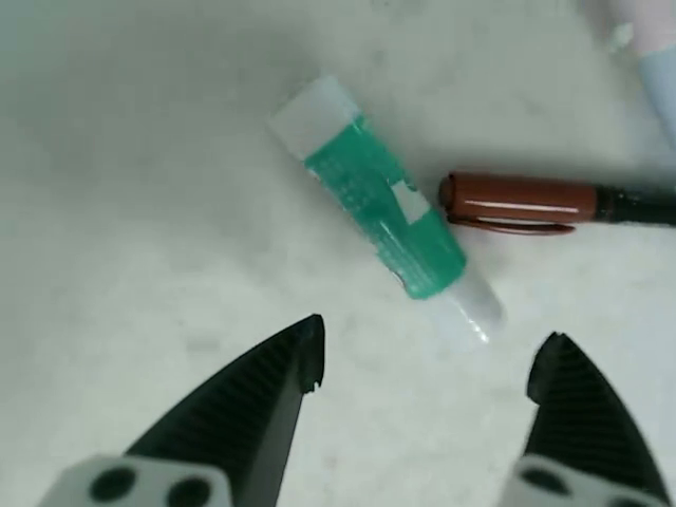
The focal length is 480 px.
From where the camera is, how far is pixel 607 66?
15.6 centimetres

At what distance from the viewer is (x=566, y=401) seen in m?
0.10

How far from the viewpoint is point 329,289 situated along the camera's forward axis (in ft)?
0.56

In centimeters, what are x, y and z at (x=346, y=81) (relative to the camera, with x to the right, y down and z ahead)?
(0.4, -4.9, 14.3)

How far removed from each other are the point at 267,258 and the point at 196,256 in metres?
0.02

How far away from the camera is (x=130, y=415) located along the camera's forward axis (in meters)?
0.18

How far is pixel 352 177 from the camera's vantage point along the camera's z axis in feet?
0.49

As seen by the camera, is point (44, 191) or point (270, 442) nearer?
point (270, 442)

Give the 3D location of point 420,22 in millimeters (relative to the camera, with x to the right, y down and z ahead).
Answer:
(26, -65, 140)

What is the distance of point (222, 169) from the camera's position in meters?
0.15

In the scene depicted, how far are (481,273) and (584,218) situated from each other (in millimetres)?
39

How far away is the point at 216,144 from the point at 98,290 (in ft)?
0.20

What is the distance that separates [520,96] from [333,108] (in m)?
0.06

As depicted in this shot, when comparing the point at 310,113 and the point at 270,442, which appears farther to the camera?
the point at 310,113

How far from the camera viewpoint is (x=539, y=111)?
0.16m

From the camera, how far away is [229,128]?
0.14 meters

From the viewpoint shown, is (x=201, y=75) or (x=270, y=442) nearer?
(x=270, y=442)
